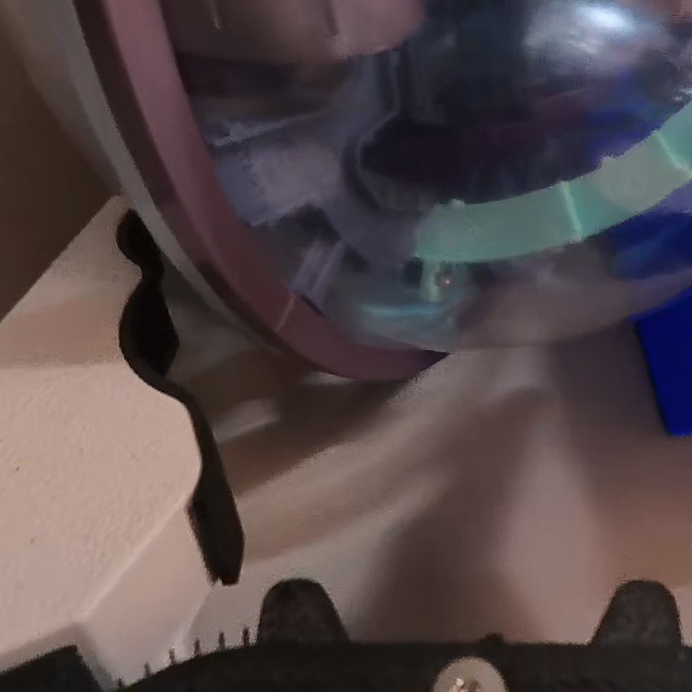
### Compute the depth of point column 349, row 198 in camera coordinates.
about 3.3 inches

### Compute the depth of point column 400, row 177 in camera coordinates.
about 3.2 inches

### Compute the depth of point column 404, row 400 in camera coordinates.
about 6.6 inches

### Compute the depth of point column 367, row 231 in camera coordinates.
about 3.4 inches

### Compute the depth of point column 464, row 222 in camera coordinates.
about 3.3 inches

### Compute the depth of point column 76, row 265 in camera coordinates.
about 4.3 inches

